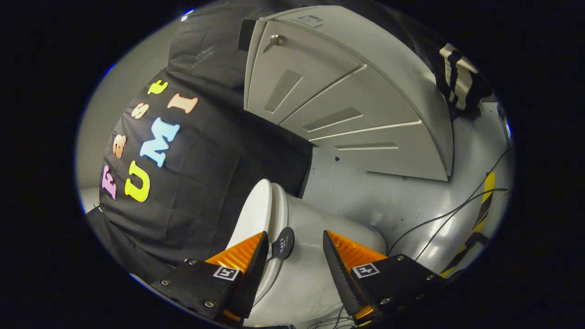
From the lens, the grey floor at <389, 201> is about 44.4 cm away.
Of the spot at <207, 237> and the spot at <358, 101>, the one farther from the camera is the spot at <207, 237>.
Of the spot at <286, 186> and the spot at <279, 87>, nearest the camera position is the spot at <279, 87>.
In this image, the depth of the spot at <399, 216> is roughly 38.2 cm.
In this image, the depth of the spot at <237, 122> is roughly 96.2 cm.
